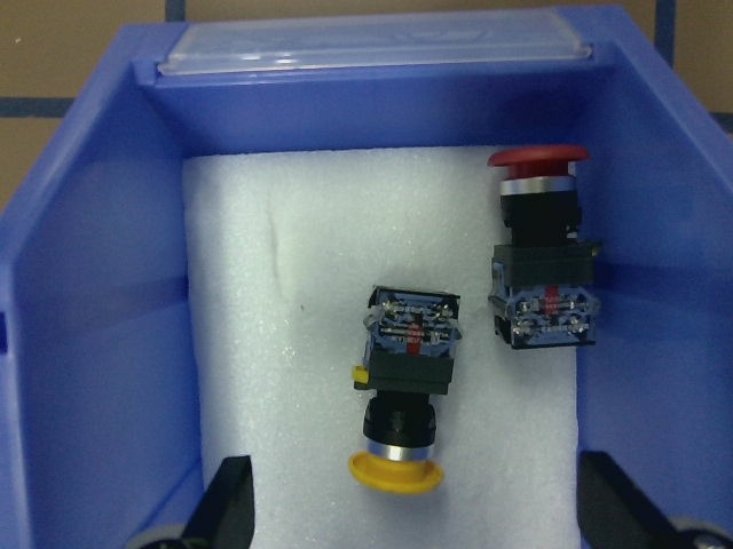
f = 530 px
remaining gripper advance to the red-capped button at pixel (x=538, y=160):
0.058 metres
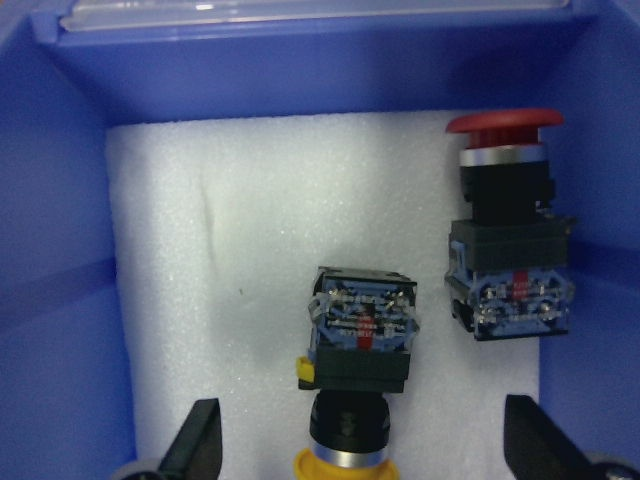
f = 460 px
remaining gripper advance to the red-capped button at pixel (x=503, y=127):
0.008 metres
